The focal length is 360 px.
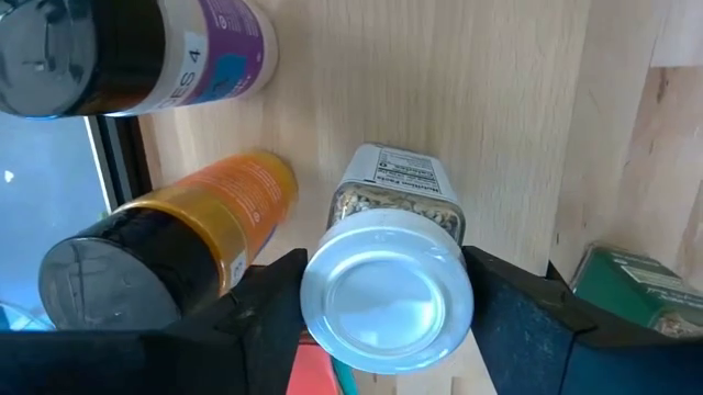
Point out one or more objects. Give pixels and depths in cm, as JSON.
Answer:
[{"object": "orange black-capped jar", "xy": [165, 247], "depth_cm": 10.1}, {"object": "wooden shelf board", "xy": [516, 110], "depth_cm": 17.0}, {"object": "white round cap", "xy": [387, 295], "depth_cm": 8.4}, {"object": "purple-labelled jar", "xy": [143, 49], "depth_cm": 8.8}]

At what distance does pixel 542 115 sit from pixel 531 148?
16 mm

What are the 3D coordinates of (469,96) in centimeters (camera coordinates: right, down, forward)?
(5.6, -5.0, 17.1)

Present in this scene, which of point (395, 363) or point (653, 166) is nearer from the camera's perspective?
point (395, 363)

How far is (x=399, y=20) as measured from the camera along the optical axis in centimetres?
16.4

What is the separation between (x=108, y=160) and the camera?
24.0 cm

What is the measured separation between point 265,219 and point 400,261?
88 millimetres

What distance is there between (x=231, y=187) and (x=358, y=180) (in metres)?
0.06

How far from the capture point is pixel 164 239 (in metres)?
0.10

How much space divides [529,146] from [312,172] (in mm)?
112

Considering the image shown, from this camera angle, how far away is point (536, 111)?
16.9cm

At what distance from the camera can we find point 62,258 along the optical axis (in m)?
0.10

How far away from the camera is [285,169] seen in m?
0.19

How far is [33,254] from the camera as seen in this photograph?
0.999 feet

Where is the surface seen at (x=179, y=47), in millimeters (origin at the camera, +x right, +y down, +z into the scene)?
(-49, -43, 99)

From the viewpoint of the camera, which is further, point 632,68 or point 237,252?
point 632,68

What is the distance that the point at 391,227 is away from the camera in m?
0.08

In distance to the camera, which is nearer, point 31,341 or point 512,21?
point 31,341
